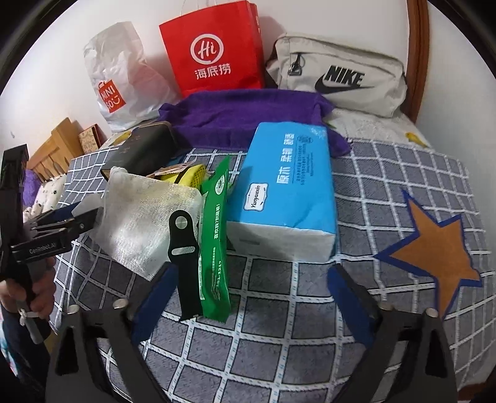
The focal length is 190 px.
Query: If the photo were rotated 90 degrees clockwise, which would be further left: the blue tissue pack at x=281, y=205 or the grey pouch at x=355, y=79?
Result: the blue tissue pack
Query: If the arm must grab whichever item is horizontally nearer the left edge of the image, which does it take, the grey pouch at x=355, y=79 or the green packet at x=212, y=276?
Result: the green packet
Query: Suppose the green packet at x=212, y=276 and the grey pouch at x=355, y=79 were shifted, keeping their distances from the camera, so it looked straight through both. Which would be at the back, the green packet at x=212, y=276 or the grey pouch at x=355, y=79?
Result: the grey pouch
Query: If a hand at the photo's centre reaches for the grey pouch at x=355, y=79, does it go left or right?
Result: right
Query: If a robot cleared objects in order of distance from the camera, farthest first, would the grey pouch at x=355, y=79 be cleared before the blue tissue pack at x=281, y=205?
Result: yes
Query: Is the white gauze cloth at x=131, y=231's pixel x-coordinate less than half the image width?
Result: yes
